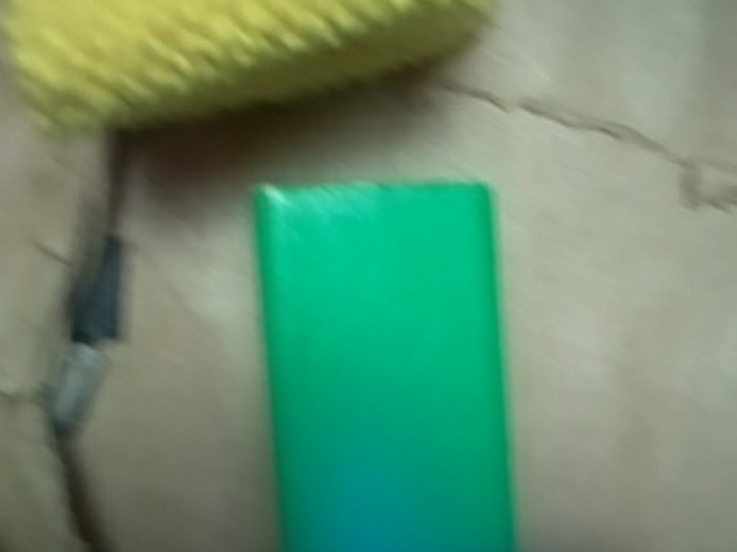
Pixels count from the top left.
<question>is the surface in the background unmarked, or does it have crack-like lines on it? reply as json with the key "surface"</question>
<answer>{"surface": "has crack-like lines"}</answer>
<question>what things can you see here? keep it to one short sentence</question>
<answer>a green block, a bumpy yellow thing, and a dark cord with a silver part, on a beige surface.</answer>
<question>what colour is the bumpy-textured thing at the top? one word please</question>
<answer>yellow</answer>
<question>If I drew a straight line from the green block located at (384, 380) to the surface at (91, 322), how long would it be (cm)?</question>
<answer>4.2</answer>
<question>Please report the distance between the lens and the green block located at (384, 380). Report lengths in cm.</question>
<answer>8.2</answer>
